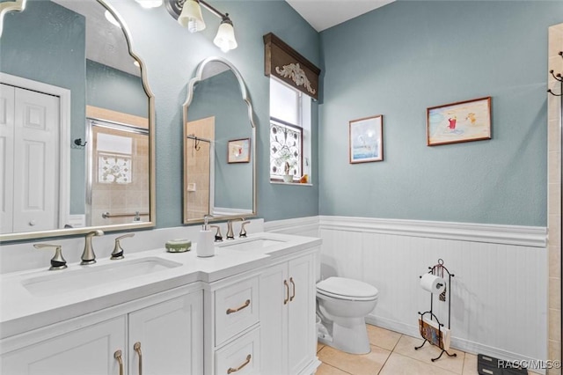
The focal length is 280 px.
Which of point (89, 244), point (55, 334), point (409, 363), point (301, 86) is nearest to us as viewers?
point (55, 334)

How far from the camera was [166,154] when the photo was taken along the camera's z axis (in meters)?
1.54

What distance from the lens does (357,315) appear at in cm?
200

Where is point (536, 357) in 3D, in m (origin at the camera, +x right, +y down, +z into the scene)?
(1.64, 1.10, 1.83)

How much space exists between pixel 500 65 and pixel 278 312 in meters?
2.19

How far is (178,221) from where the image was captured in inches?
62.4

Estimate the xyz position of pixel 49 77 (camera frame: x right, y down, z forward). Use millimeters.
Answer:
(-927, -438, 1134)

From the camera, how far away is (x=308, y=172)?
2.76m

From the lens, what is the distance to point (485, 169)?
2.01 meters

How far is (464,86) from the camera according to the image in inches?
82.3

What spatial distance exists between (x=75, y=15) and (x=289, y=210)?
1.82 meters

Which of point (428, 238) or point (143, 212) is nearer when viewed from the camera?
point (143, 212)

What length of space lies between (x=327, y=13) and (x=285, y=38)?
531 mm

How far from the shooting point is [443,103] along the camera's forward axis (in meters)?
2.17

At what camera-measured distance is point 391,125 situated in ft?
7.96

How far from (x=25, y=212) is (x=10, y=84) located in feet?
1.53

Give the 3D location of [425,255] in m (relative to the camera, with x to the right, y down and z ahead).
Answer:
(1.13, 0.54, 2.23)

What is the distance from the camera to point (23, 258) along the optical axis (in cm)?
105

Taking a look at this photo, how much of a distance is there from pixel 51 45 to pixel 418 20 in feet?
8.14

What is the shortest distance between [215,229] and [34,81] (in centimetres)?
110

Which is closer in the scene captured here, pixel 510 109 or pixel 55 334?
pixel 55 334

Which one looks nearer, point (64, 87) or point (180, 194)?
point (64, 87)

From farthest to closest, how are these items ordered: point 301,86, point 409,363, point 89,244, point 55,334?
point 301,86 > point 409,363 > point 89,244 > point 55,334
